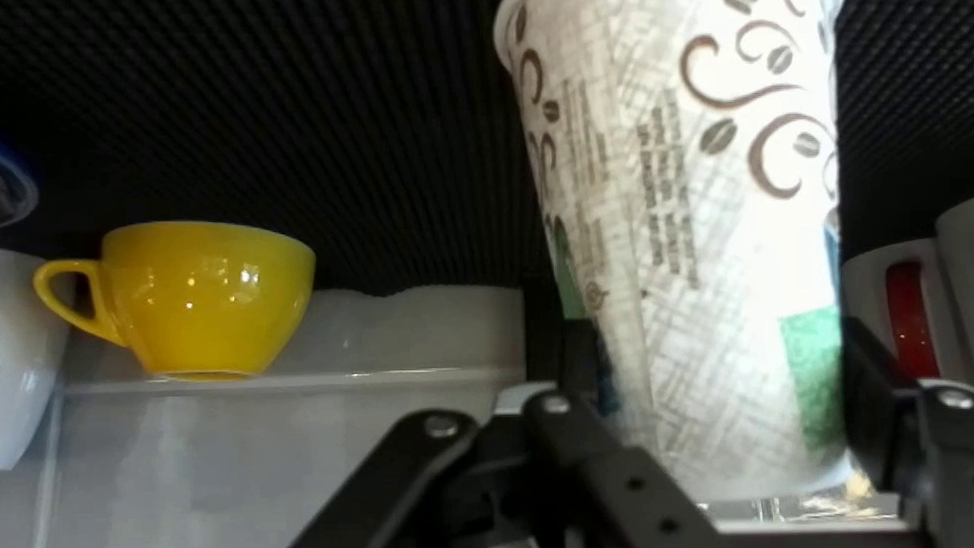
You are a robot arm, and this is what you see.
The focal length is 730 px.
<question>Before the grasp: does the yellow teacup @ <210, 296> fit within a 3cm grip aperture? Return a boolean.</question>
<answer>False</answer>
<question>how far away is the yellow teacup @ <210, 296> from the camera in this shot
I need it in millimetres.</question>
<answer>~321mm.</answer>
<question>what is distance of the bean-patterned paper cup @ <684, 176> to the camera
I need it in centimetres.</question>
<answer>~13.3cm.</answer>
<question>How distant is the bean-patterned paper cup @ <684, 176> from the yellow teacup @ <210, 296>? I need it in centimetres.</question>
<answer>~26.1cm.</answer>
